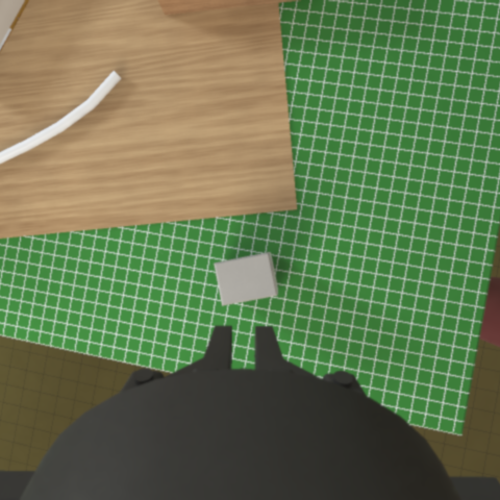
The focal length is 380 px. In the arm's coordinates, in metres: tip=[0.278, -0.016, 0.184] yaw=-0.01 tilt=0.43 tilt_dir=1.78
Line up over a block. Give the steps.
Block: at (246, 278)
Spot straight below the gripper: (263, 296)
Offset right in the image ≈ -0.008 m
Offset up in the image ≈ 0.013 m
Image right, in the arm's axes = (cos(yaw), sin(yaw)) = (cos(-0.01), sin(-0.01)) = (1.000, -0.010)
Image up, in the arm's axes = (-sin(yaw), cos(yaw)) = (0.010, 1.000)
Move = offset right * image right + offset up * image up = -0.008 * (1.000, -0.010) + 0.013 * (0.010, 1.000) = (-0.008, 0.013) m
Target = tip + move = (0.278, -0.016) + (-0.008, 0.013) = (0.270, -0.003) m
Distance to move = sqrt((-0.008)^2 + 0.013^2) = 0.015 m
Lined up before moving (within 0.02 m)? 0.015 < 0.02, so yes
